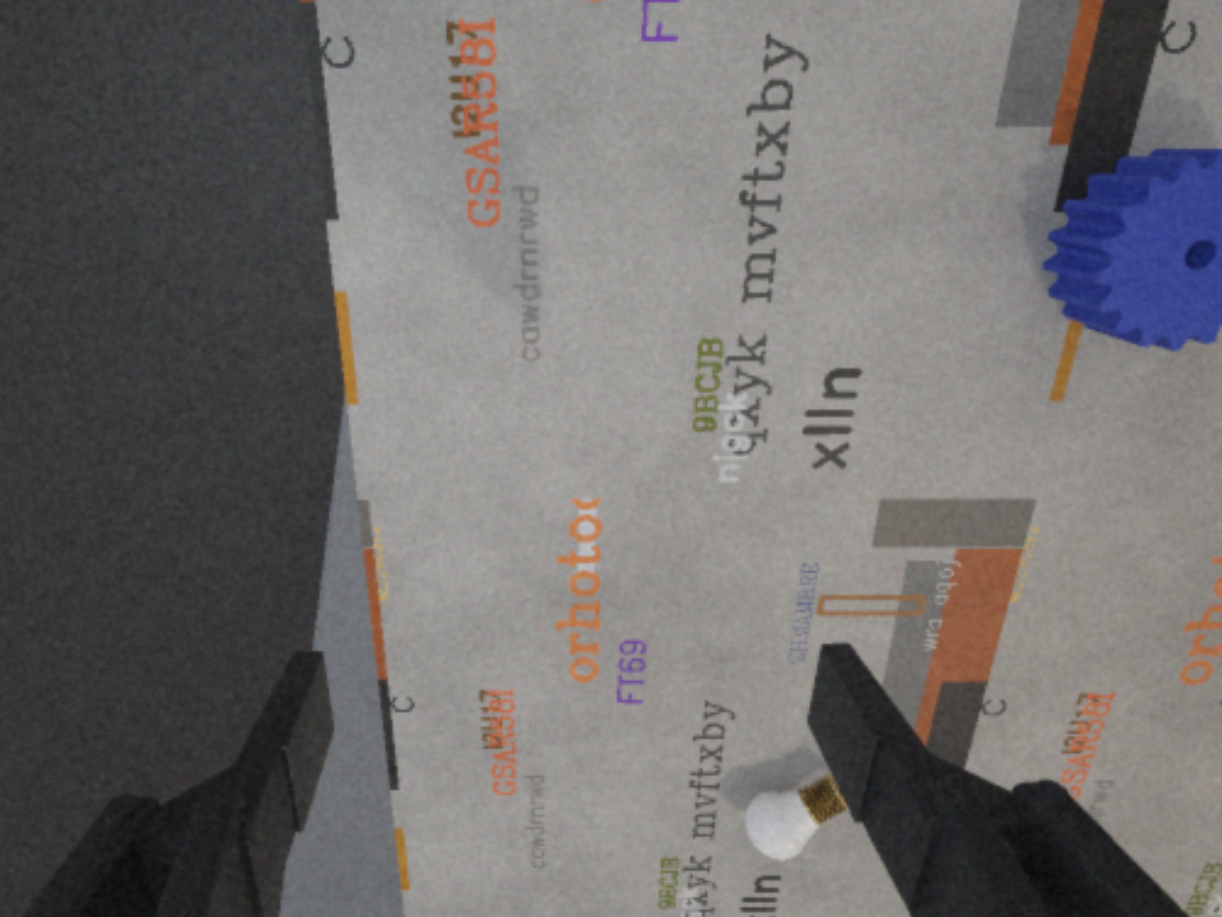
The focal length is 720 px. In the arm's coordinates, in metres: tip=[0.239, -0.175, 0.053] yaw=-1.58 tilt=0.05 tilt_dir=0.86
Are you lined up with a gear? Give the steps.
Gear: pixel (1176, 245)
Spot straight below the gripper: (563, 488)
Gap right in the image ≈ 0.163 m
Gap up in the image ≈ 0.085 m
Image right, in the arm's axes = (cos(yaw), sin(yaw)) = (cos(-1.58), sin(-1.58)) = (-0.009, -1.000)
Image up, in the arm's axes = (-sin(yaw), cos(yaw)) = (1.000, -0.009)
Move = gap right × image right + gap up × image up = 0.163 × (-0.009, -1.000) + 0.085 × (1.000, -0.009) = (0.084, -0.164) m
New position = tip + move = (0.239, -0.175) + (0.084, -0.164) = (0.323, -0.339) m
Distance to move = √(0.084² + (-0.164)²) = 0.184 m
Lined up (within 0.02 m)? 0.184 ≥ 0.02, so no
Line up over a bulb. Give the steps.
Bulb: pixel (791, 815)
Spot straight below the gripper: (563, 488)
Gap right in the image ≈ 0.089 m
Gap up in the image ≈ -0.131 m
Image right, in the arm's axes = (cos(yaw), sin(yaw)) = (cos(-1.58), sin(-1.58)) = (-0.009, -1.000)
Image up, in the arm's axes = (-sin(yaw), cos(yaw)) = (1.000, -0.009)
Move = gap right × image right + gap up × image up = 0.089 × (-0.009, -1.000) + (-0.131) × (1.000, -0.009) = (-0.132, -0.088) m
New position = tip + move = (0.239, -0.175) + (-0.132, -0.088) = (0.107, -0.263) m
Distance to move = √((-0.132)² + (-0.088)²) = 0.159 m
Lined up already (within 0.02 m)? 0.159 ≥ 0.02, so no
